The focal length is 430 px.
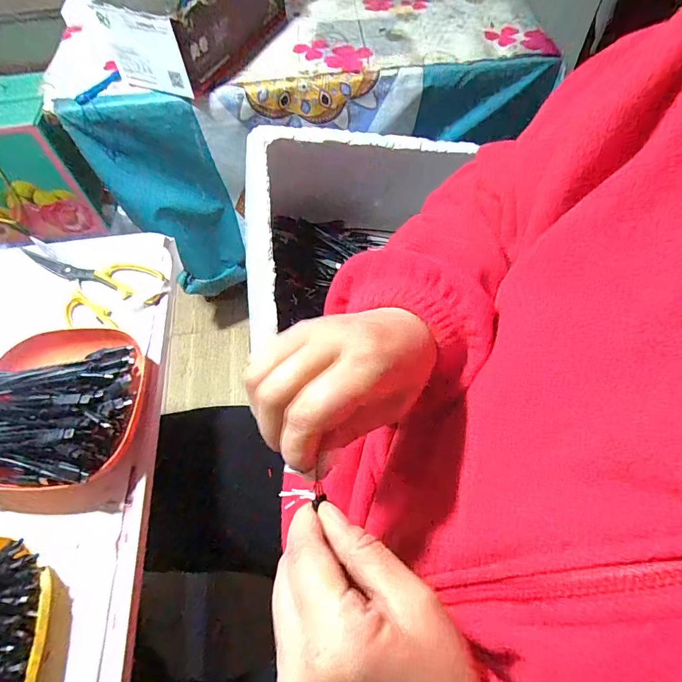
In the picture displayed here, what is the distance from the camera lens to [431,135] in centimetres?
69.9

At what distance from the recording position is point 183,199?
72.7 cm

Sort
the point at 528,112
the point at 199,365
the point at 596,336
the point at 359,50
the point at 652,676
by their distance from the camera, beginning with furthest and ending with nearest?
the point at 199,365, the point at 528,112, the point at 359,50, the point at 596,336, the point at 652,676

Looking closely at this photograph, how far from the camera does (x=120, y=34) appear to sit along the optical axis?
522 mm

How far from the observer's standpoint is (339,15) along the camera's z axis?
643 mm

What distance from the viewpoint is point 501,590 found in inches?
8.29

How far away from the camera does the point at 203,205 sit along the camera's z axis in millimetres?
748

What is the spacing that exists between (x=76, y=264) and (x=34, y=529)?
0.854ft

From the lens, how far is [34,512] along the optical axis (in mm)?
335

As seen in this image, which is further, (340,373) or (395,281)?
(395,281)

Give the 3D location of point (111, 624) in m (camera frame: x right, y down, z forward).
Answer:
(-0.161, 0.199, 0.299)

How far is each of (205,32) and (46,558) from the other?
1.933 feet

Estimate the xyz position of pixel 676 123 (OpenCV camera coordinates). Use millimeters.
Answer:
(160, -103, 203)

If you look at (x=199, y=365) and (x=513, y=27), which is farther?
(x=199, y=365)

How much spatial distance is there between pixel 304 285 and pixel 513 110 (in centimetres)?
43.5

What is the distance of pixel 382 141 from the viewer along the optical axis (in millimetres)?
582

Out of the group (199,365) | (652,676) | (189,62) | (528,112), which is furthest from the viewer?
(199,365)

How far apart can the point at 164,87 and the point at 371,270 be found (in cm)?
46.5

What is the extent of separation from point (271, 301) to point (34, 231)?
25.49 inches

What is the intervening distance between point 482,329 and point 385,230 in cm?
53.9

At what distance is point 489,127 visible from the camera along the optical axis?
2.301ft

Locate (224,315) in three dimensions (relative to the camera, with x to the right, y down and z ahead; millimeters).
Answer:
(-298, -64, 1087)

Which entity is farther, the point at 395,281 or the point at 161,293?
the point at 161,293
